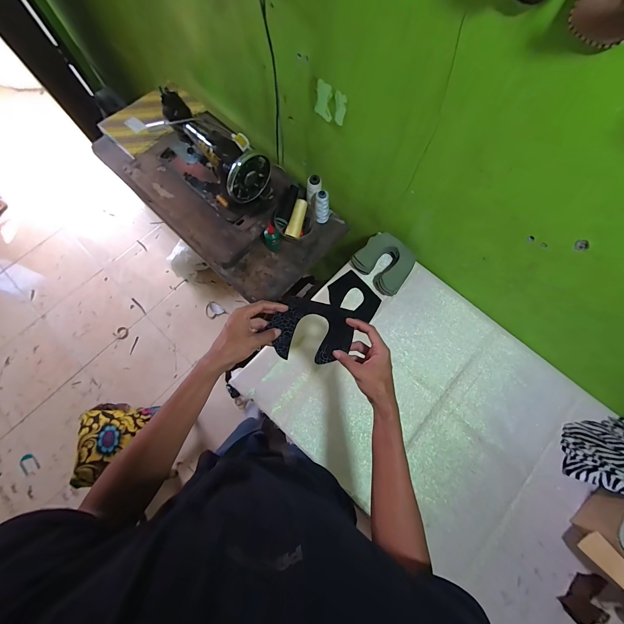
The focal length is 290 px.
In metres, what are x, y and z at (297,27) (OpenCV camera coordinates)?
(-0.029, -0.584, 0.601)

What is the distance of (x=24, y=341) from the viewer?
1535 mm

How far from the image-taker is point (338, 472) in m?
0.708

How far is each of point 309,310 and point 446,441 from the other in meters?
0.506

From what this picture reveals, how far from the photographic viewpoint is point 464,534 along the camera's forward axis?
0.665m

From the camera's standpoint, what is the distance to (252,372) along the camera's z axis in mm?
776

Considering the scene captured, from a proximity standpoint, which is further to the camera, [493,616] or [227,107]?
[227,107]

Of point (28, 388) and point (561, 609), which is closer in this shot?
point (561, 609)

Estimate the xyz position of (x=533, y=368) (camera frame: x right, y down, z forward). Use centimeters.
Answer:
(57.6, 14.6, 76.2)

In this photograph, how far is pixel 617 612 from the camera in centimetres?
60.0

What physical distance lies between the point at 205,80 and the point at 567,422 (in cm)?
148.5

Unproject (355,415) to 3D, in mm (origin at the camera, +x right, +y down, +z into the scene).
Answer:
(113, 268, 755)

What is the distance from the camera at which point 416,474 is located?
0.708 metres

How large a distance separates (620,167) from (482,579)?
811 mm

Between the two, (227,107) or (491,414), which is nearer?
(491,414)

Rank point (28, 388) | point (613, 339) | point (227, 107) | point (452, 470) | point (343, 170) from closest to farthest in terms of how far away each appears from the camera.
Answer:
point (613, 339)
point (452, 470)
point (343, 170)
point (227, 107)
point (28, 388)

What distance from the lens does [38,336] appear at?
5.071 feet

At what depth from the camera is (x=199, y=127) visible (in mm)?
769

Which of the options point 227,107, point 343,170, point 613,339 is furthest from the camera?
point 227,107

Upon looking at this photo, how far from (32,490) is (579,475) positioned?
6.684 ft

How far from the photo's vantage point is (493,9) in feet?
1.210

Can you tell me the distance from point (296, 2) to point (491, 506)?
3.754ft

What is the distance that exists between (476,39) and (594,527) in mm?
933
